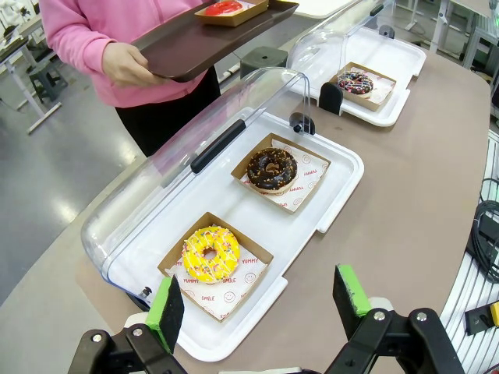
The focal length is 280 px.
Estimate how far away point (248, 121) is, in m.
0.373
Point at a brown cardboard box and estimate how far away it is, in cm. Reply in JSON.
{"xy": [366, 103], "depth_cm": 59.8}
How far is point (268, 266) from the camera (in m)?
0.435
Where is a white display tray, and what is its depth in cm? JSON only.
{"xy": [212, 191], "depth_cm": 52.9}
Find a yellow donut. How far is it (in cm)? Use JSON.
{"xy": [212, 270], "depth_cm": 42.4}
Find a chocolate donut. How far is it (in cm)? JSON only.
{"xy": [273, 167], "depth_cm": 52.4}
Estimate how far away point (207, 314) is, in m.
0.411
